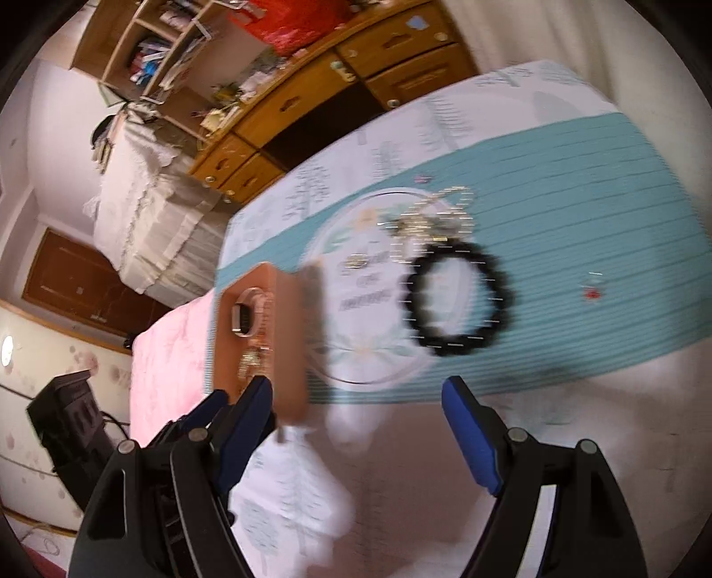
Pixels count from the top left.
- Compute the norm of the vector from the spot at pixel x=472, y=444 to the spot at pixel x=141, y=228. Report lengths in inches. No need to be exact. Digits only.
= 70
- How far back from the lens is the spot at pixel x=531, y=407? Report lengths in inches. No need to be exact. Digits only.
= 6
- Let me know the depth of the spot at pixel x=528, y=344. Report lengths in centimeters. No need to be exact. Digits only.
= 16
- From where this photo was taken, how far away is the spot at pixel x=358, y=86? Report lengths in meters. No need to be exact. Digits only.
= 0.67
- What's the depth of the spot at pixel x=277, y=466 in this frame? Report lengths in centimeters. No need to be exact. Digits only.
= 25
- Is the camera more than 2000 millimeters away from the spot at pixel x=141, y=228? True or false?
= false
